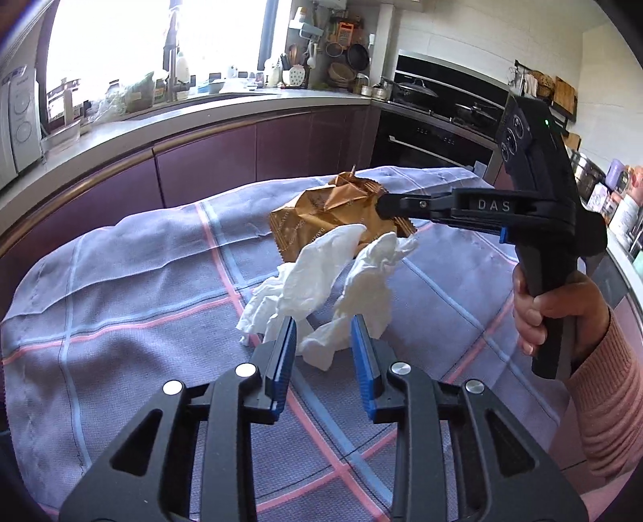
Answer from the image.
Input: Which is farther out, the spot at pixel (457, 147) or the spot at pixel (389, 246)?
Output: spot at pixel (457, 147)
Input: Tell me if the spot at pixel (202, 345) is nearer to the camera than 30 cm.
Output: yes
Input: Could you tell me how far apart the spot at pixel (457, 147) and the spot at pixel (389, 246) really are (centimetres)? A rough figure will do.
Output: 149
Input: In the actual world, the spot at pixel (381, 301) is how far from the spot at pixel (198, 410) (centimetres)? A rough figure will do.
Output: 12
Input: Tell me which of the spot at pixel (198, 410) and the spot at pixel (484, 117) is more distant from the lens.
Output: spot at pixel (484, 117)
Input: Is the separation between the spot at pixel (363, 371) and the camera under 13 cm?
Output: yes
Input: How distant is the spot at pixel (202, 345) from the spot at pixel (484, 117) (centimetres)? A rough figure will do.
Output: 173
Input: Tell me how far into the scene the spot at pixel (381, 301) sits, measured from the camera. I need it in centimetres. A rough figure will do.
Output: 15
